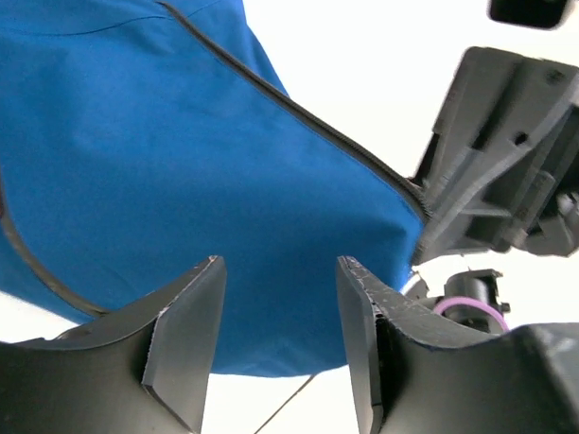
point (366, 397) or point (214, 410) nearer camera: point (366, 397)
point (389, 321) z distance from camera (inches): 3
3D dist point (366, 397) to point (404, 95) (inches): 30
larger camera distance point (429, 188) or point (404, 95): point (404, 95)
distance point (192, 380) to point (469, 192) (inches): 6
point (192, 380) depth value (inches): 4
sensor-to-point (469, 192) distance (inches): 7
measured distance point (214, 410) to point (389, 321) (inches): 11
